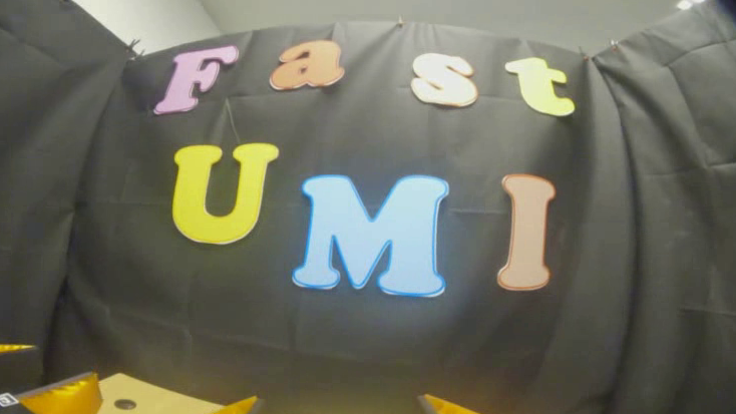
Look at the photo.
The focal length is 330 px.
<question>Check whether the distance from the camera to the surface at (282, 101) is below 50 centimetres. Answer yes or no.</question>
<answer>No.</answer>
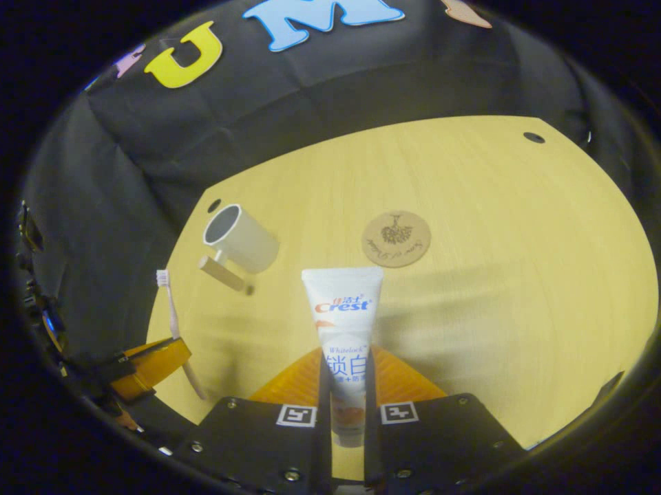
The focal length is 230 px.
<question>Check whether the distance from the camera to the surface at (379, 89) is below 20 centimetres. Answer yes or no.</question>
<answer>No.</answer>
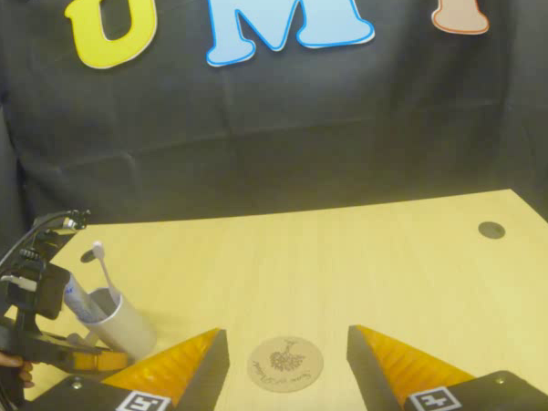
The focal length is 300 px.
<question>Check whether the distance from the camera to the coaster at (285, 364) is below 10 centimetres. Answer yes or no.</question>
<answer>No.</answer>
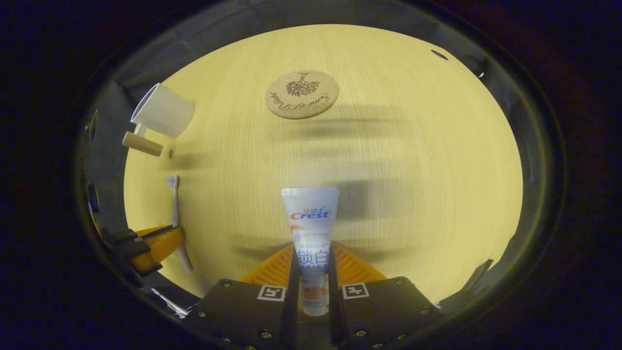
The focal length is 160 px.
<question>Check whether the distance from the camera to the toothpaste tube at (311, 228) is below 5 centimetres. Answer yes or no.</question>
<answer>No.</answer>
